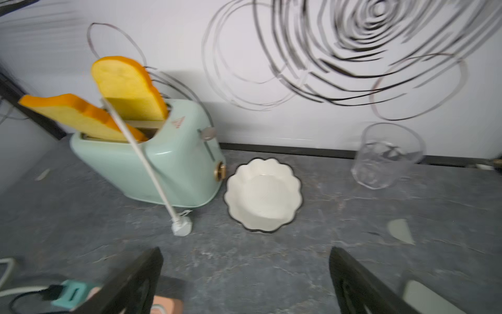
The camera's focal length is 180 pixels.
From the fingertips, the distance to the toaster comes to 19.1 centimeters.
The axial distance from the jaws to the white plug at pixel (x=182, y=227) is 16.0 centimeters.
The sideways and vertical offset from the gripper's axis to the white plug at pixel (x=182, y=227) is 11.4 centimeters left and 15.2 centimeters down.
